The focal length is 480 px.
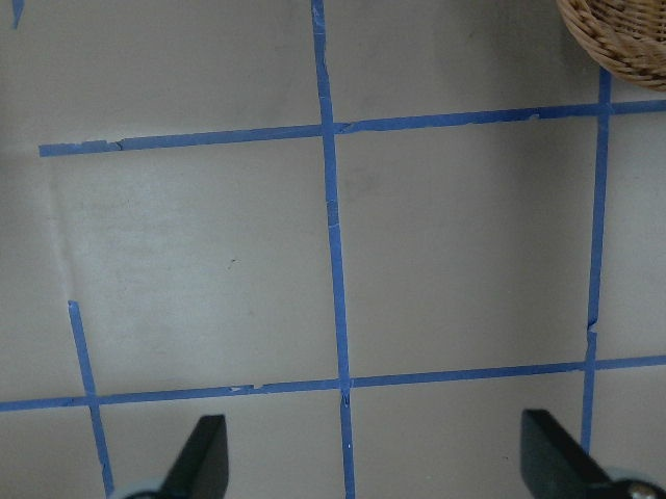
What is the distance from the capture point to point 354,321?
0.452m

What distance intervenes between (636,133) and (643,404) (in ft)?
0.866

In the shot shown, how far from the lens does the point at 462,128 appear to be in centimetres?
41.2

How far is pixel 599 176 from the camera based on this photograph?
0.423 metres

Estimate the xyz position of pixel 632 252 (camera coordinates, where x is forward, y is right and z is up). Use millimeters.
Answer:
(439, 270, -2)

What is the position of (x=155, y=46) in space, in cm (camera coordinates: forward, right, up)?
(39.6, -14.7, 16.7)

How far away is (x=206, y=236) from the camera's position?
43.2 cm

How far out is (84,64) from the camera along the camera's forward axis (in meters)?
0.399

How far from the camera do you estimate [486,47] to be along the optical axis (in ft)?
1.305

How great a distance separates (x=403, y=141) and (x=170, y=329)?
0.894ft

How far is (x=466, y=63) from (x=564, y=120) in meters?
0.097

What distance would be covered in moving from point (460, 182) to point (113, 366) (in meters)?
0.364

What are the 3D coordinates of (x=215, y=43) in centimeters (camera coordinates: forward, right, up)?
(39.5, -9.7, 16.9)

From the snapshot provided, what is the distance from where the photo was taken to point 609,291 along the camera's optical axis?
17.61 inches

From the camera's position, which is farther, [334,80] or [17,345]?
[17,345]

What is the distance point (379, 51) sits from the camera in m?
0.398

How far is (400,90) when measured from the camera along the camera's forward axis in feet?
1.328

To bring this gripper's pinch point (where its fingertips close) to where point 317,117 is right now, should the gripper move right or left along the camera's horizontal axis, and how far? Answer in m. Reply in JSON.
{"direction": "left", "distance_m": 0.026}

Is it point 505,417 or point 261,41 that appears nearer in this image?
point 261,41

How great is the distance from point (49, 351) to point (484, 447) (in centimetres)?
43.2

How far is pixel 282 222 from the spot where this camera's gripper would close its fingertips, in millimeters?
287

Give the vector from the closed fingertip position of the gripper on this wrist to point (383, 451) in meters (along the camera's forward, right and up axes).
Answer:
(0.323, 0.036, -0.145)

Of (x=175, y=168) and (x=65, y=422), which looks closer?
(x=175, y=168)

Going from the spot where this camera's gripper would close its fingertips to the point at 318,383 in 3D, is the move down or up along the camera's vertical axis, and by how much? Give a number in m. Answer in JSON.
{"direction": "down", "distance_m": 0.071}

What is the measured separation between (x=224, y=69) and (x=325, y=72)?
83 millimetres
